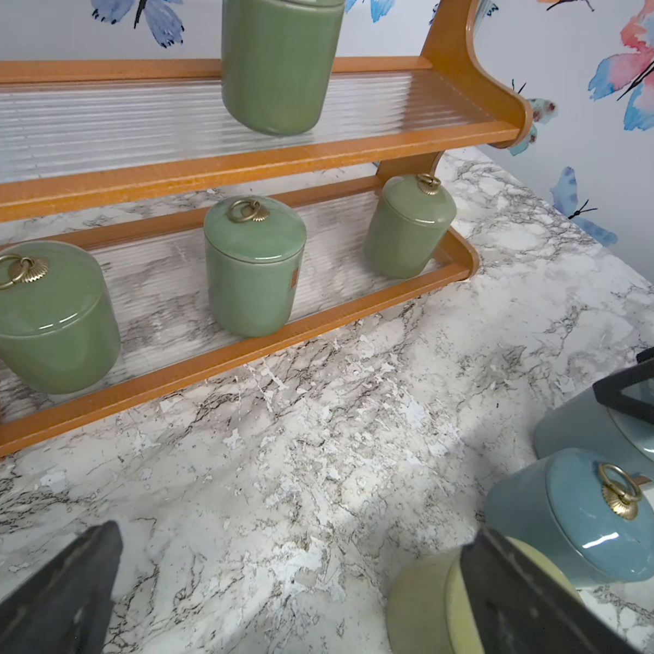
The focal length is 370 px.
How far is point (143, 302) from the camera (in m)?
0.348
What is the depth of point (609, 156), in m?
0.574
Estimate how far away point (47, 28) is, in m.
0.383
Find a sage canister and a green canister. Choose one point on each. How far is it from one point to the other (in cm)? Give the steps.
Sage canister: pixel (38, 294), depth ≈ 22.1 cm
Green canister: pixel (278, 35), depth ≈ 21.4 cm
Gap across the image ≈ 20.2 cm
Depth gap = 22.1 - 21.4 = 0.7 cm
Distance = √(gap across the image² + depth gap²) = √(20.2² + 0.7²) = 20.2 cm
